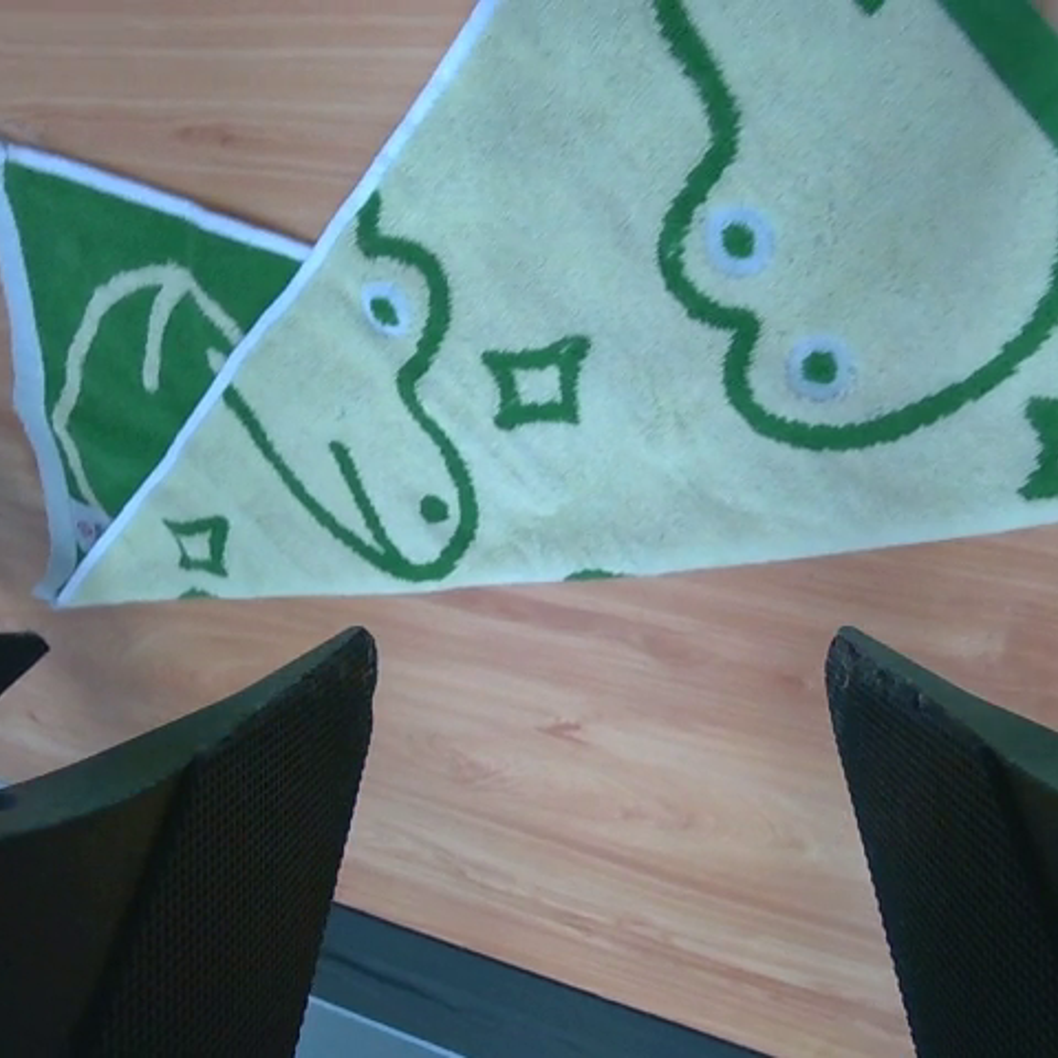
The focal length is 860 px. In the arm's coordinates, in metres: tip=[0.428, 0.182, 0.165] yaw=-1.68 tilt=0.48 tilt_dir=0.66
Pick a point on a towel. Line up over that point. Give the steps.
Towel: at (693, 285)
Spot straight below the gripper: (762, 374)
Offset right in the picture ~ -0.023 m
Offset up in the picture ~ 0.026 m
Picture right, in the arm's axes = (cos(yaw), sin(yaw)) = (cos(-1.68), sin(-1.68)) = (-0.109, -0.994)
Picture up, in the arm's axes = (-sin(yaw), cos(yaw)) = (0.994, -0.109)
Move = offset right * picture right + offset up * picture up = -0.023 * (-0.109, -0.994) + 0.026 * (0.994, -0.109) = (0.028, 0.020) m
Target = tip + move = (0.428, 0.182) + (0.028, 0.020) = (0.456, 0.202) m
Length of the move = sqrt(0.028**2 + 0.020**2) = 0.034 m
Lined up to begin with (within 0.02 m)? 0.034 >= 0.02, so no
